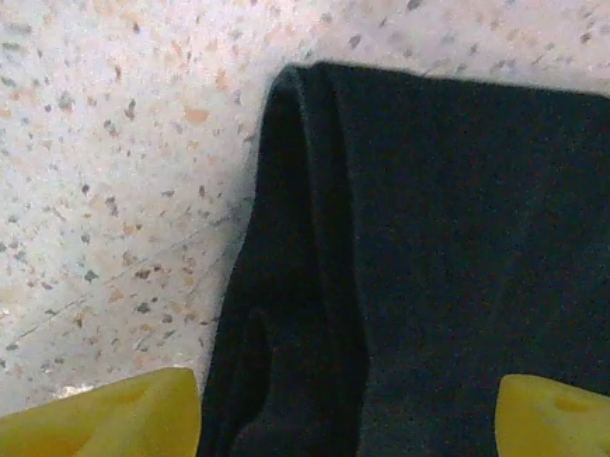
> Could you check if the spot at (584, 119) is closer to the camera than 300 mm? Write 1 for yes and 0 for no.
1
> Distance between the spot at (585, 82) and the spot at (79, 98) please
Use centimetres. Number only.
13
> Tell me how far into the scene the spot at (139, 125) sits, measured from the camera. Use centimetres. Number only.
13
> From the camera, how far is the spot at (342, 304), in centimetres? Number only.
14
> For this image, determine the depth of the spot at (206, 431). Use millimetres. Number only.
140
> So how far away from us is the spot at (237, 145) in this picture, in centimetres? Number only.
13
